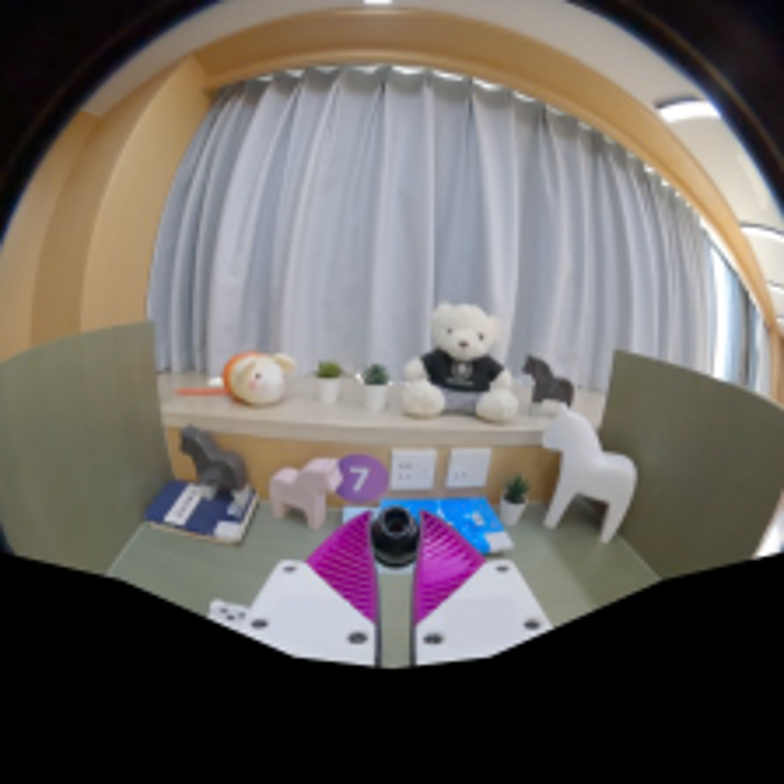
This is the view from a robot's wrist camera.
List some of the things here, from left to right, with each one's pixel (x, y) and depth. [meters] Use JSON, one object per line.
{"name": "blue book", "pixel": [180, 505], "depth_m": 0.471}
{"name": "dark gray horse figurine", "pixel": [215, 467], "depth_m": 0.491}
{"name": "white orange plush toy", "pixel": [257, 379], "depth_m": 0.580}
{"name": "pink horse figurine", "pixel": [306, 488], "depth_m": 0.506}
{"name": "small potted plant", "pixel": [327, 379], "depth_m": 0.671}
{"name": "purple round sign", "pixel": [365, 481], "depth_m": 0.592}
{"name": "small potted plant", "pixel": [372, 383], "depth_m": 0.643}
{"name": "white wall socket", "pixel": [411, 470], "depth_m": 0.593}
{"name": "white teddy bear", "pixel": [460, 372], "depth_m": 0.640}
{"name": "white wall socket", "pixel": [467, 467], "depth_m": 0.605}
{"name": "blue book", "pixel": [474, 519], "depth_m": 0.554}
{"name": "small potted plant", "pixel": [516, 495], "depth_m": 0.580}
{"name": "dark gray horse figurine", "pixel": [547, 386], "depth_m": 0.658}
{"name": "white horse figurine", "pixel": [586, 467], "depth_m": 0.498}

